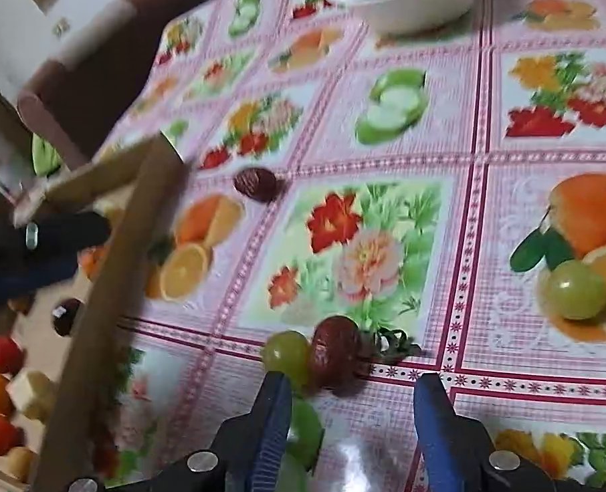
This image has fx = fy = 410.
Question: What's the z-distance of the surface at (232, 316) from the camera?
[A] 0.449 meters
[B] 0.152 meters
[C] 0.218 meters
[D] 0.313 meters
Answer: C

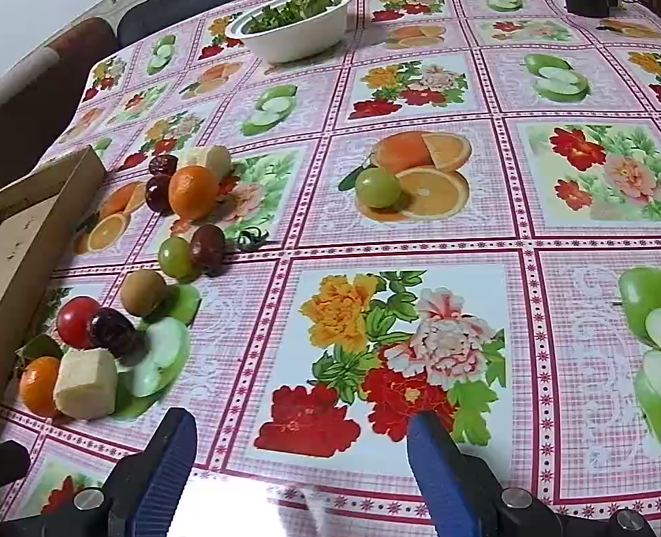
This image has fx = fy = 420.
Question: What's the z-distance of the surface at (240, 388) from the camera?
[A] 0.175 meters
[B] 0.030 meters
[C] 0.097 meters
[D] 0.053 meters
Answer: A

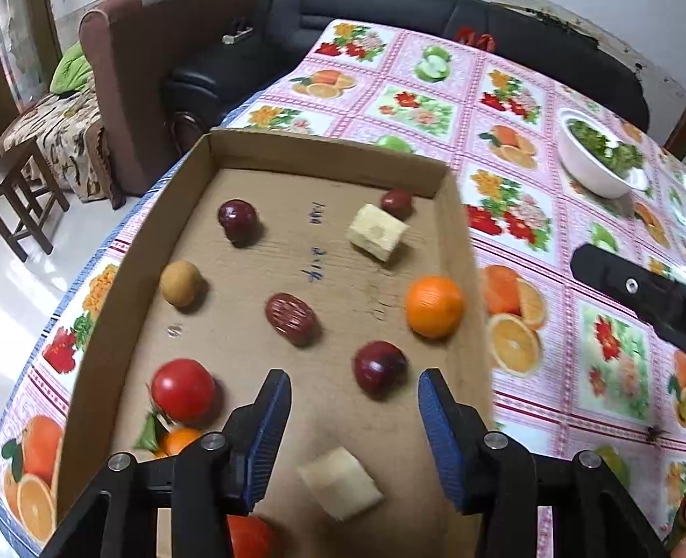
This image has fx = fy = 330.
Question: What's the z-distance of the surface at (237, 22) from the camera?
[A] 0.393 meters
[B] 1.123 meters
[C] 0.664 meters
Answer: B

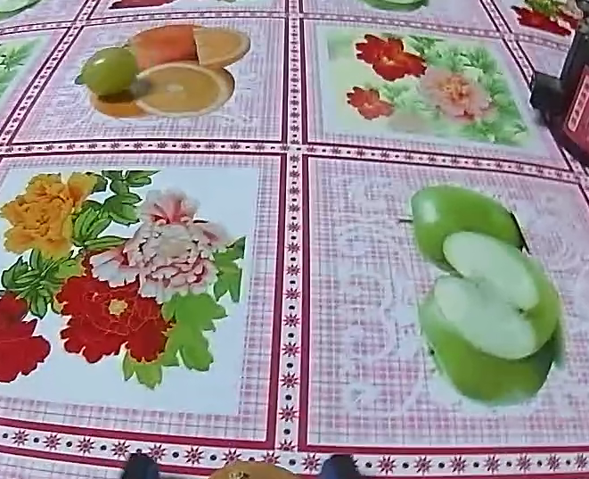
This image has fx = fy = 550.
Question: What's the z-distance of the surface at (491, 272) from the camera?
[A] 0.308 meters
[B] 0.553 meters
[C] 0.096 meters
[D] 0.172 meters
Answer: D

